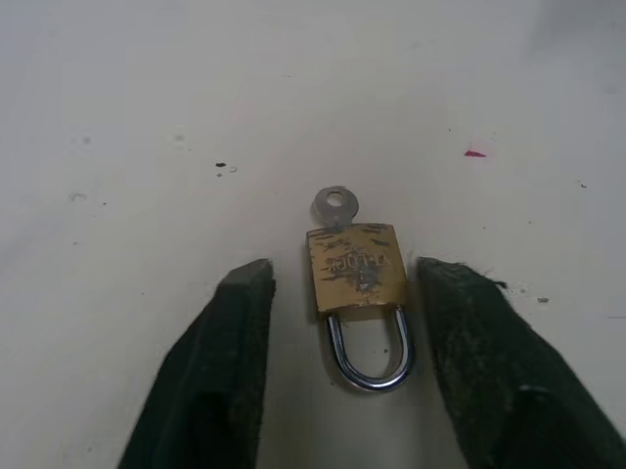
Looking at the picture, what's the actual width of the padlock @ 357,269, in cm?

I'd say 2.3 centimetres.

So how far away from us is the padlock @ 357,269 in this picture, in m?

The camera is 0.097 metres from the padlock @ 357,269.

